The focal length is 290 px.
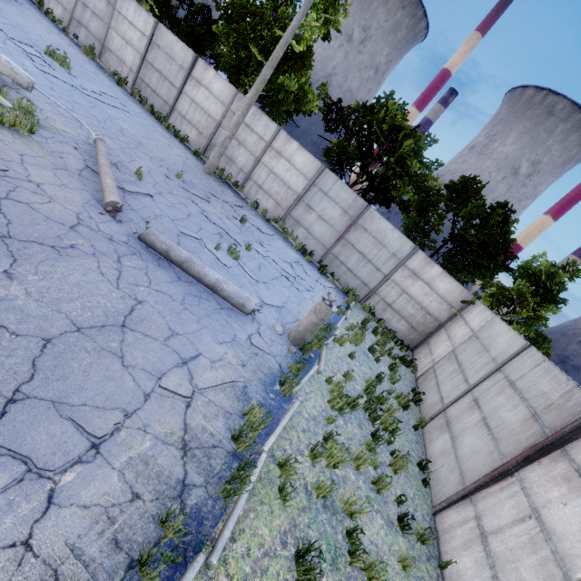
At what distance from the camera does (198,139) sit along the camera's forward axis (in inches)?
616

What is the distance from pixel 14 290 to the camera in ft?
12.7

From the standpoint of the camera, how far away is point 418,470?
6.89m

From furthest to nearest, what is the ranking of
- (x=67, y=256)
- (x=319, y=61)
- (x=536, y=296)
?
(x=319, y=61) > (x=536, y=296) > (x=67, y=256)

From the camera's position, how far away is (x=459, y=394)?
825 cm

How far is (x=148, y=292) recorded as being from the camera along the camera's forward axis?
18.0ft

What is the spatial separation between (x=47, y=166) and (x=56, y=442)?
6162mm

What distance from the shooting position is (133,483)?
316 centimetres

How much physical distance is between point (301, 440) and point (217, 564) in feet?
7.65

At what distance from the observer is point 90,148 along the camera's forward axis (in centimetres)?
824

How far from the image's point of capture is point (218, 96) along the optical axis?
48.6 feet

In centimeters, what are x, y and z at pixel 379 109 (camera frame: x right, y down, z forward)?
(582, -1179, 1891)

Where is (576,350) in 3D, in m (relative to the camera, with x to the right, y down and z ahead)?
(68.74, 14.53, 69.94)

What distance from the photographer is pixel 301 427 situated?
5.46 metres

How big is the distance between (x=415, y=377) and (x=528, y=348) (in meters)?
4.89

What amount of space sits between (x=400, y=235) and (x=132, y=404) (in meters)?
12.5

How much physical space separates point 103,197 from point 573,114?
88.4 metres

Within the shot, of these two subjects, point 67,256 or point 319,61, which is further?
point 319,61

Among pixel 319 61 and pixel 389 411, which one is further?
pixel 319 61

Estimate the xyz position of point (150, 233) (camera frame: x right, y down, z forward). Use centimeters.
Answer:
(-306, -124, 634)

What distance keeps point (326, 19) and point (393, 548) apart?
839 inches

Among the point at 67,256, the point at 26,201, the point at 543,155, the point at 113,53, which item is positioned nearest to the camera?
the point at 67,256

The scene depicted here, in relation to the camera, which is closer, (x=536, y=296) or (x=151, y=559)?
(x=151, y=559)
